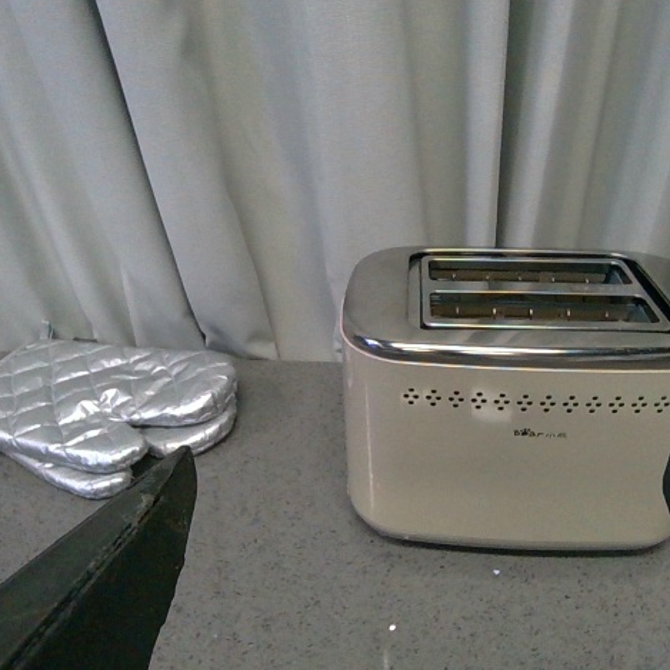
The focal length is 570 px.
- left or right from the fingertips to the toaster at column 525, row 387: Right
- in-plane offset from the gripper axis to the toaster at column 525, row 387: Right 79 millimetres, down 119 millimetres
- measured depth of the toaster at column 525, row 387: 324 millimetres
